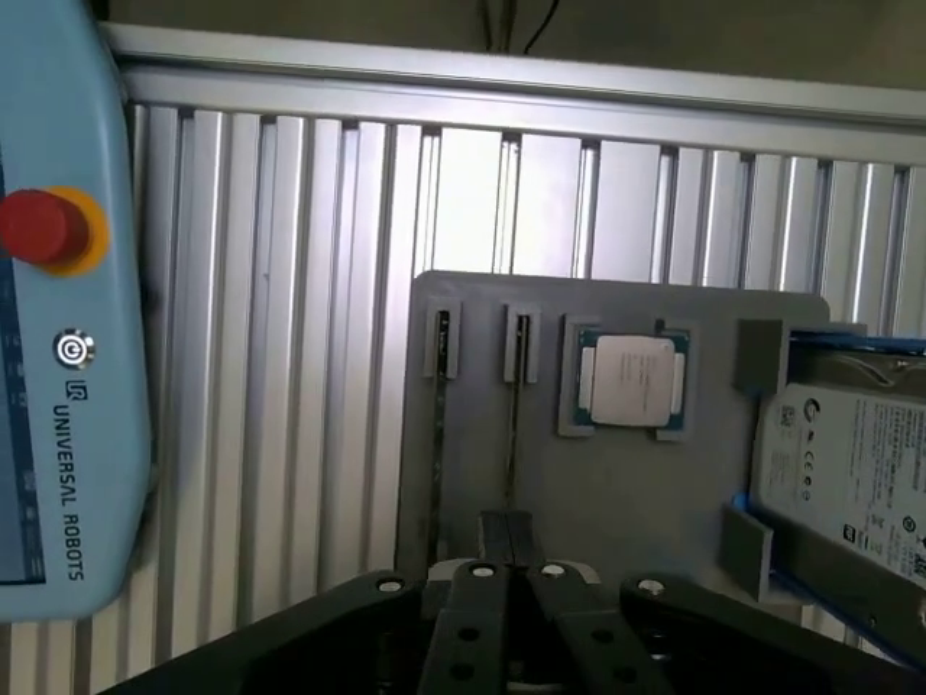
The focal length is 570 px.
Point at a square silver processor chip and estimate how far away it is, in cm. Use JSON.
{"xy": [634, 368], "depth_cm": 26.6}
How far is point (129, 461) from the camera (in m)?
0.25
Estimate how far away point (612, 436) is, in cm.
28.1
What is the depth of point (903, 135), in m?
0.29
